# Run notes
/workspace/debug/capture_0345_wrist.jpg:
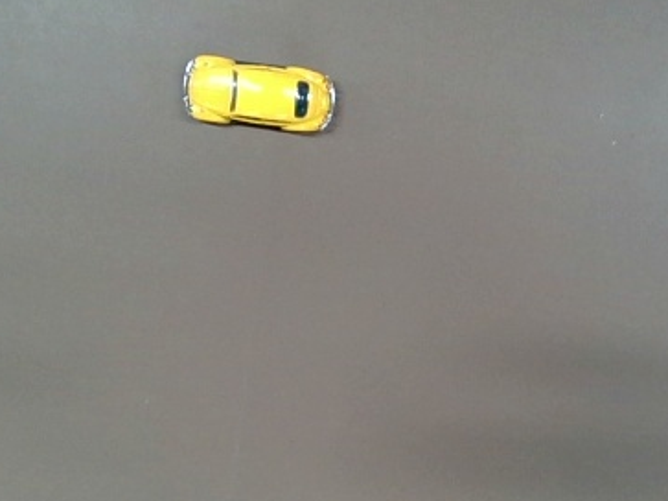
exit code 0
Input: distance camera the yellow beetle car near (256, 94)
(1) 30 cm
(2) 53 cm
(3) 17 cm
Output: (2)
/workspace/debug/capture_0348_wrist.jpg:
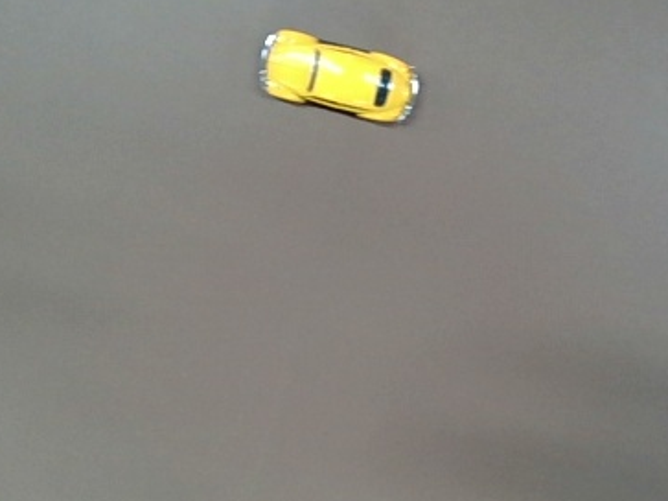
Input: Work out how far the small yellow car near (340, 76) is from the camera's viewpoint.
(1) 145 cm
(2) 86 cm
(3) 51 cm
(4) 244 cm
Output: (3)
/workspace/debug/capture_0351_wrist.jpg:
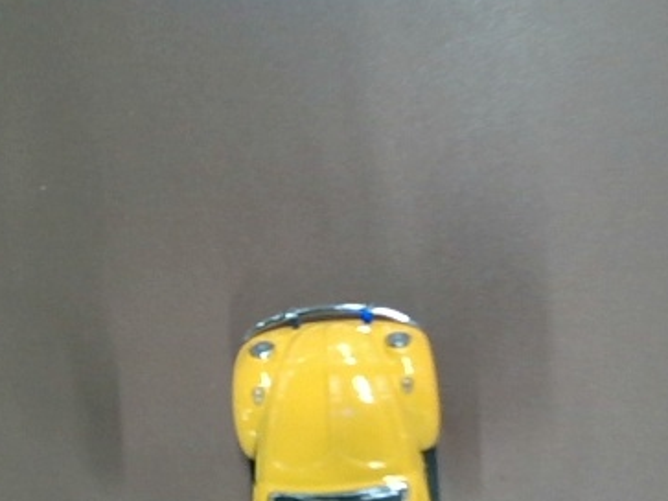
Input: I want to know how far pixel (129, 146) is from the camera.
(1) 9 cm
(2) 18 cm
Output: (2)
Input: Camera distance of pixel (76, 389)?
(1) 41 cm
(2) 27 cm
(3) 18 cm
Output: (3)
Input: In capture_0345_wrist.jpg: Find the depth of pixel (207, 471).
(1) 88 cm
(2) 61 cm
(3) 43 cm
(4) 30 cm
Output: (2)
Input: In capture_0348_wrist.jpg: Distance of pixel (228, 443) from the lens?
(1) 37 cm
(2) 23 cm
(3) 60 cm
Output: (3)
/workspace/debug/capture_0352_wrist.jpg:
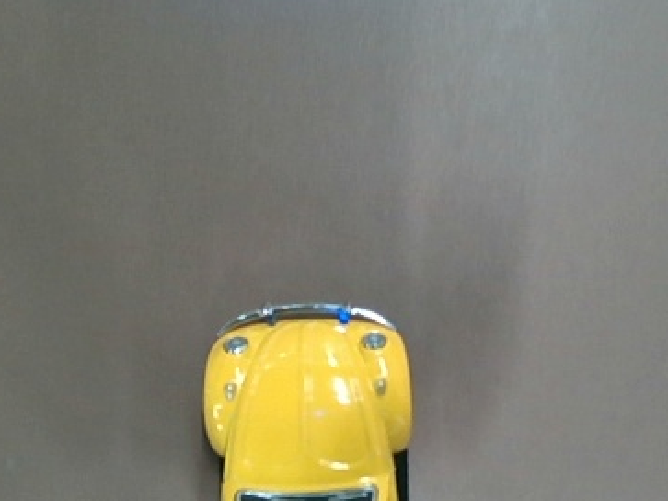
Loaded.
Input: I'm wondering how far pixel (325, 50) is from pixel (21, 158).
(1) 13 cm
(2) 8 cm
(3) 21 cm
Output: (2)
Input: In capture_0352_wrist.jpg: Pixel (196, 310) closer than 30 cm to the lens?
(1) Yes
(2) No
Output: (1)
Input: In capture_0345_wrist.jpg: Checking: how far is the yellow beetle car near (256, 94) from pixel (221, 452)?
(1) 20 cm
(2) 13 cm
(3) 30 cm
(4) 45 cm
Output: (3)
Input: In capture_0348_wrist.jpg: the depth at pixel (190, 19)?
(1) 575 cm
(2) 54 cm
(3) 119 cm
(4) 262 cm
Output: (2)
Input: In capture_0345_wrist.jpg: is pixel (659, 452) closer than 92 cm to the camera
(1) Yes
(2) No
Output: (1)
